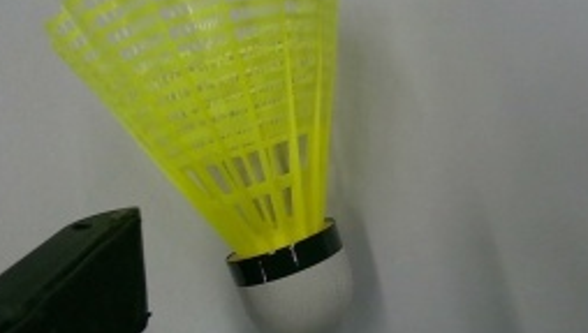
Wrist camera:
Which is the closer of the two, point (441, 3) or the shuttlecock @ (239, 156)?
The shuttlecock @ (239, 156).
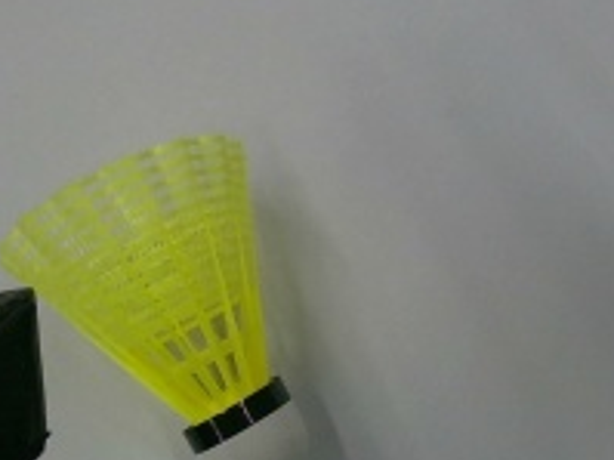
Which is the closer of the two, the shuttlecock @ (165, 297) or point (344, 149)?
The shuttlecock @ (165, 297).
